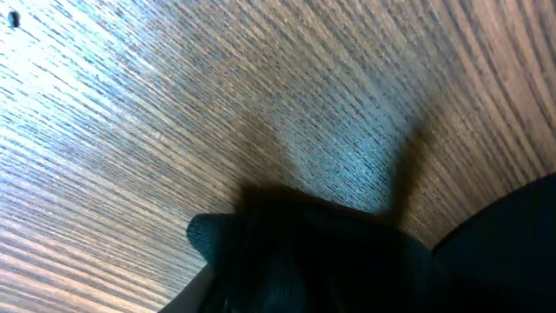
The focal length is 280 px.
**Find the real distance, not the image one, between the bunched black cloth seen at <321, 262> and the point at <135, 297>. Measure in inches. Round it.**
3 inches.

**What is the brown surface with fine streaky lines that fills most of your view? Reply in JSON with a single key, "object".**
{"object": "wood-grain surface"}

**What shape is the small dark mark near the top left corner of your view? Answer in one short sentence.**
It is a small, roughly oval spot.

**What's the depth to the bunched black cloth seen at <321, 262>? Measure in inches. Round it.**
3 inches.

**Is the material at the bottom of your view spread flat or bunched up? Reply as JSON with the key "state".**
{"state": "bunched up"}

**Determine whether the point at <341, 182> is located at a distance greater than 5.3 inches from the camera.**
Nope.

